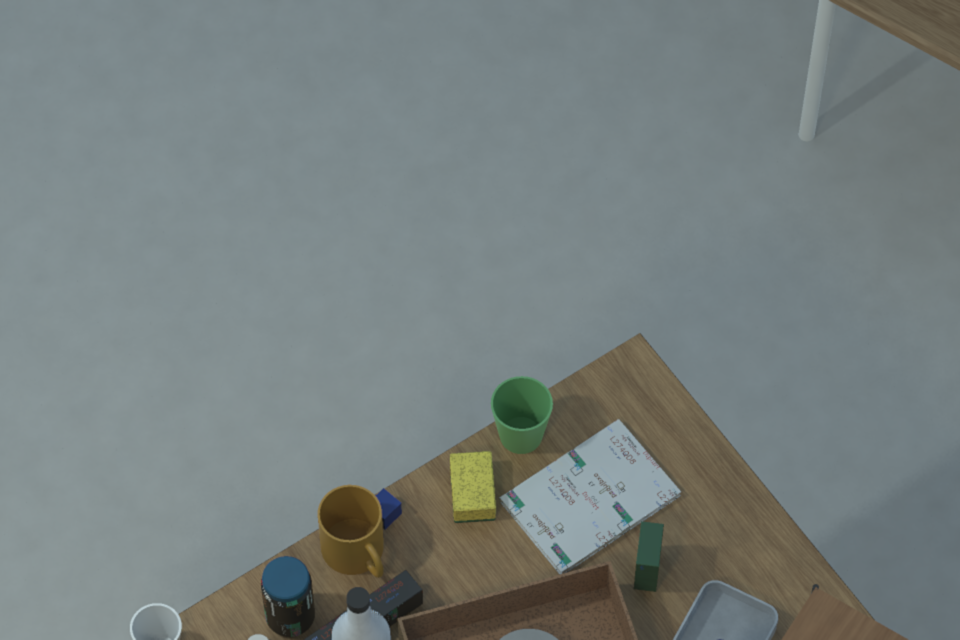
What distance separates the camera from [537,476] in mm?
4575

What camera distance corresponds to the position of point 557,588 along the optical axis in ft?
14.627

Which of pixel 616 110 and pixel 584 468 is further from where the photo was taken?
pixel 616 110

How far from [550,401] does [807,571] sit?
0.425 meters

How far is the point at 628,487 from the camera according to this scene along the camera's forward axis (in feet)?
14.981

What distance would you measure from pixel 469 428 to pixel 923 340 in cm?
78.3

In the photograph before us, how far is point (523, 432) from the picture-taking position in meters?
4.524

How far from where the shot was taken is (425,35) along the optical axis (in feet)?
19.105

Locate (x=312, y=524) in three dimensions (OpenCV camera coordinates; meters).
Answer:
(-0.274, 0.334, 5.345)

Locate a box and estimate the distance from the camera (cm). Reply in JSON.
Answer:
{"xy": [648, 556], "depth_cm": 443.7}

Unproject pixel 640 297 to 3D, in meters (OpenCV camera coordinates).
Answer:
(0.273, -0.038, 5.557)

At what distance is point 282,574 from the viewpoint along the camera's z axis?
4377 mm

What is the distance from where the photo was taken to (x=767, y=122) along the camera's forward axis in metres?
5.731

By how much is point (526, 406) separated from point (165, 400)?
103.4 cm

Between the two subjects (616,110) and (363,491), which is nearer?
(363,491)

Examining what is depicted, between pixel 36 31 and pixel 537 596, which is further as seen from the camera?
pixel 36 31

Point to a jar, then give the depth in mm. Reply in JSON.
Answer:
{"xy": [287, 596], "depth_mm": 4361}

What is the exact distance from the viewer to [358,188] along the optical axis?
566.5 centimetres

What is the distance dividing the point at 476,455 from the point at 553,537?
0.158m
